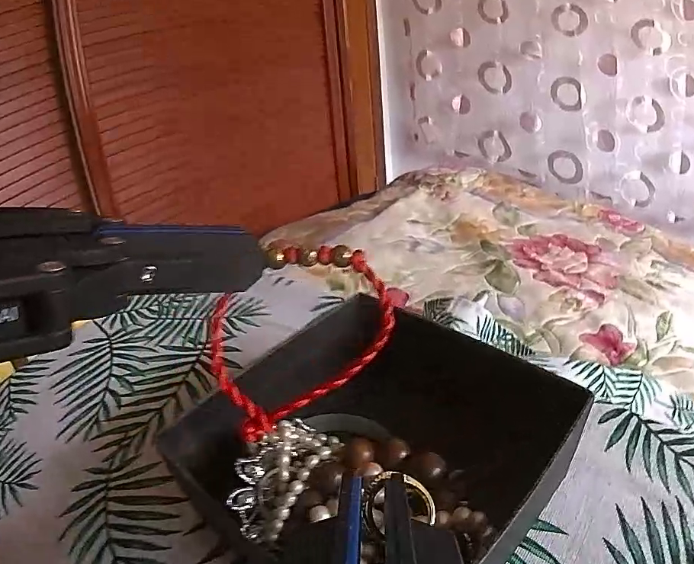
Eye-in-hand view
So which is further, the bed at (603, 270) or the surface at (262, 388)? Answer: bed at (603, 270)
Tell me how far it is between the bed at (603, 270) and the wooden wardrobe at (184, 49). (Unit: cm) Answer: 100.4
The surface at (624, 504) is how far from the surface at (620, 243)? (Unit: cm) Answer: 103.4
Given the wooden wardrobe at (184, 49) and the surface at (620, 243), return the one closer to the camera. Answer: wooden wardrobe at (184, 49)
Determine whether the surface at (36, 88) is positioned at a distance of less than 200 cm from the camera. Answer: yes
